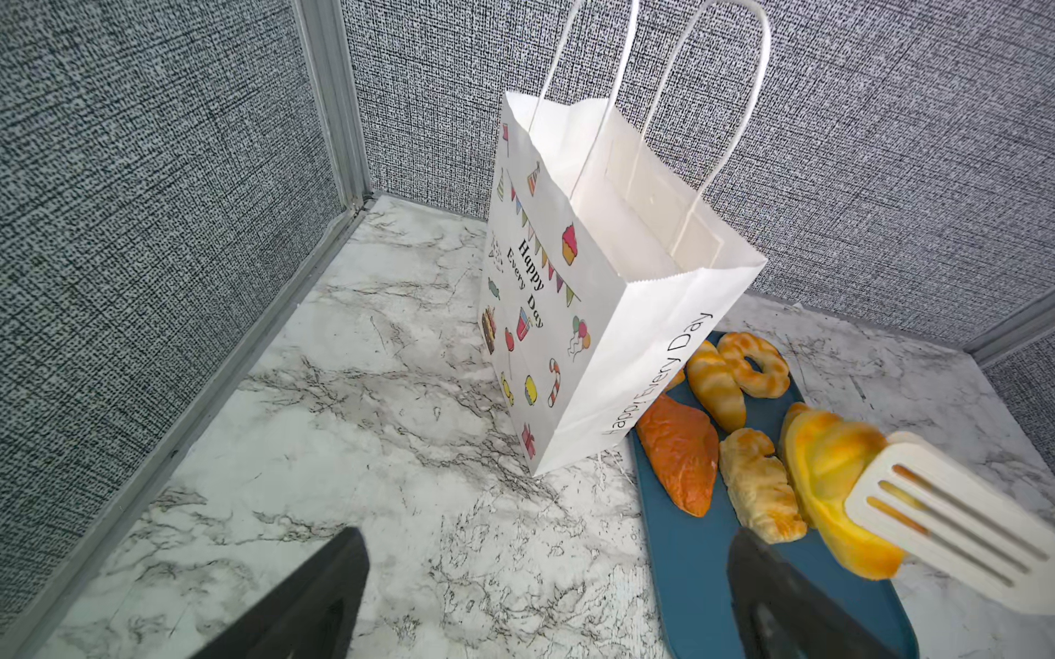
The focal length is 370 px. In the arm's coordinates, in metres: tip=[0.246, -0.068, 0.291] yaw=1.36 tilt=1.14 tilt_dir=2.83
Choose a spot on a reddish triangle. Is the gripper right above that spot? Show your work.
Reddish triangle: pixel (679, 456)
Going straight down, the gripper lands at: (473, 620)
Gap right in the picture: about 0.204 m
Gap up in the picture: about 0.132 m
Picture right, in the arm's axes = (cos(yaw), sin(yaw)) = (cos(1.36), sin(1.36)) = (0.209, 0.978)
Picture up, in the arm's axes = (-sin(yaw), cos(yaw)) = (-0.978, 0.209)
Move = gap right * picture right + gap up * picture up = 0.204 * (0.209, 0.978) + 0.132 * (-0.978, 0.209) = (-0.086, 0.227) m
Target = tip + move = (0.246, -0.068) + (-0.086, 0.227) = (0.160, 0.159) m
Length of the move = sqrt((-0.086)^2 + 0.227^2) = 0.243 m
Lined up (within 0.02 m)? 0.243 >= 0.02, so no
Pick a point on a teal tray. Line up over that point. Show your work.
Teal tray: pixel (684, 564)
Going straight down, the gripper lands at: (473, 620)
Gap right in the picture: about 0.207 m
Gap up in the picture: about 0.042 m
Picture right, in the arm's axes = (cos(yaw), sin(yaw)) = (cos(1.36), sin(1.36)) = (0.209, 0.978)
Picture up, in the arm's axes = (-sin(yaw), cos(yaw)) = (-0.978, 0.209)
Move = gap right * picture right + gap up * picture up = 0.207 * (0.209, 0.978) + 0.042 * (-0.978, 0.209) = (0.002, 0.211) m
Target = tip + move = (0.246, -0.068) + (0.002, 0.211) = (0.248, 0.143) m
Length of the move = sqrt(0.002^2 + 0.211^2) = 0.211 m
Lined up to begin with (within 0.02 m)? 0.211 >= 0.02, so no
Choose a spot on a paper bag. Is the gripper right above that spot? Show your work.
Paper bag: pixel (599, 297)
Going straight down, the gripper lands at: (473, 620)
Gap right in the picture: about 0.047 m
Gap up in the picture: about 0.134 m
Picture right, in the arm's axes = (cos(yaw), sin(yaw)) = (cos(1.36), sin(1.36)) = (0.209, 0.978)
Picture up, in the arm's axes = (-sin(yaw), cos(yaw)) = (-0.978, 0.209)
Move = gap right * picture right + gap up * picture up = 0.047 * (0.209, 0.978) + 0.134 * (-0.978, 0.209) = (-0.121, 0.074) m
Target = tip + move = (0.246, -0.068) + (-0.121, 0.074) = (0.125, 0.006) m
Length of the move = sqrt((-0.121)^2 + 0.074^2) = 0.142 m
Lined up (within 0.02 m)? 0.142 >= 0.02, so no
